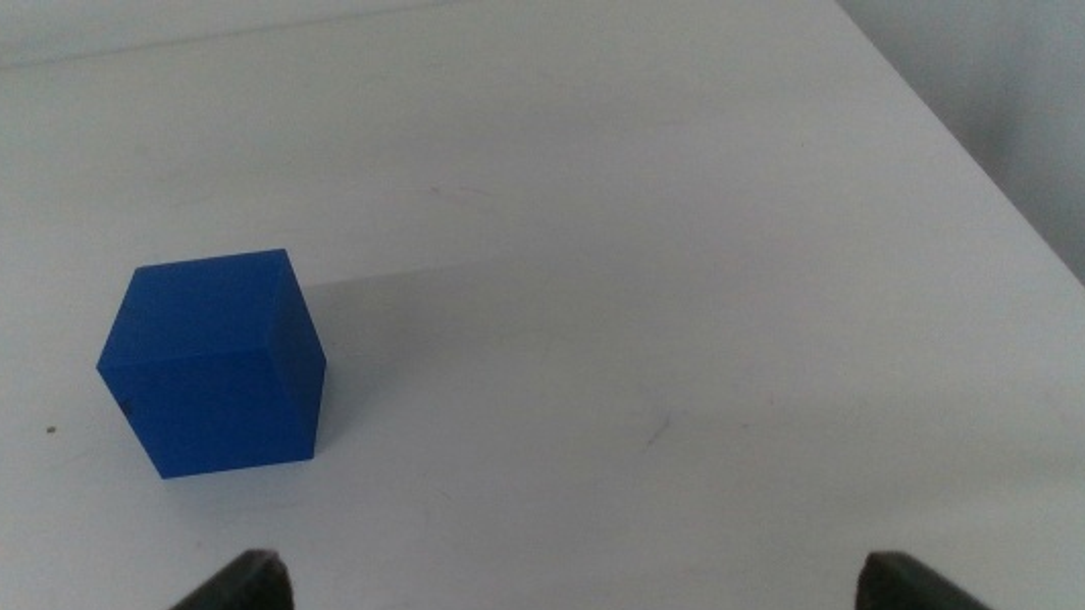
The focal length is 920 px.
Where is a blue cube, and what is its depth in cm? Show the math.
Pixel: (211, 366)
Edges: (197, 261), (225, 468)
Size in pixels = sqrt((225 - 197)^2 + (468 - 261)^2) = 209 px
Actual size ≈ 6.8 cm
Depth = focal length * actual size / size in pixels = 920 * 6.8 / 209 = 29.9 cm
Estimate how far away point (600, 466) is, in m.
0.293
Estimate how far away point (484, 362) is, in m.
0.335
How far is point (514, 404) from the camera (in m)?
0.316
